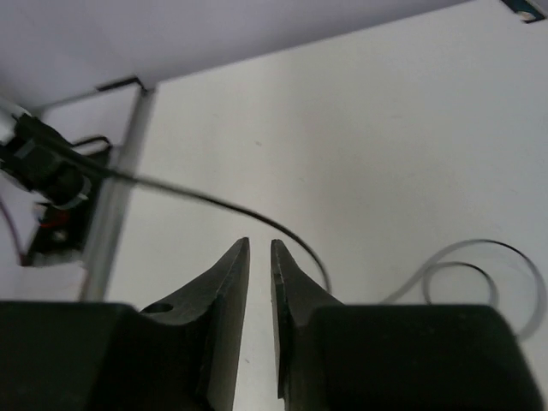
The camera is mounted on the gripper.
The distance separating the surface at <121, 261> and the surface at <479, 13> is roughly 719 millimeters.
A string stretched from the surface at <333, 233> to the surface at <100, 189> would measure 384 millimeters.
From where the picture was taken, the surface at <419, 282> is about 343 millimeters away.
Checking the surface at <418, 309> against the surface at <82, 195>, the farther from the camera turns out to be the surface at <82, 195>.
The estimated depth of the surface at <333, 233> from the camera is 399 millimeters.
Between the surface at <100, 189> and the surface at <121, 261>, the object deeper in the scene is the surface at <100, 189>.
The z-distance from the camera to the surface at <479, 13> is 587 millimeters.
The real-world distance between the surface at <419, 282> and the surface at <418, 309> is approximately 341 millimeters.
